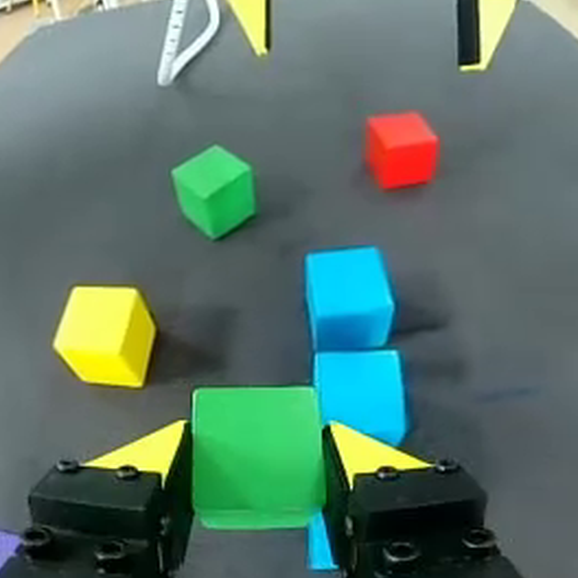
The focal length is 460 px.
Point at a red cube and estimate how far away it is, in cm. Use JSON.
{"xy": [403, 145], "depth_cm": 23.3}
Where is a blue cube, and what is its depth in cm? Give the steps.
Location: (344, 281)
Edge pixels: (307, 305), (390, 294)
Size in pixels = √((390 − 307)² + (305 − 294)²) = 84 px
True size ≈ 3.2 cm
Distance from the camera = focal length × true size / size in pixels = 460 × 3.2 / 84 = 17.5 cm
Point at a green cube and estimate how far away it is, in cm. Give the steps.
Location: (213, 187)
Edge pixels: (198, 157), (238, 227)
Size in pixels = √((238 − 198)² + (227 − 157)²) = 81 px
True size ≈ 4.2 cm
Distance from the camera = focal length × true size / size in pixels = 460 × 4.2 / 81 = 23.9 cm
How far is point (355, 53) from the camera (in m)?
0.365
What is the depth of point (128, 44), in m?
0.420
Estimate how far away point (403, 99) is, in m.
0.312
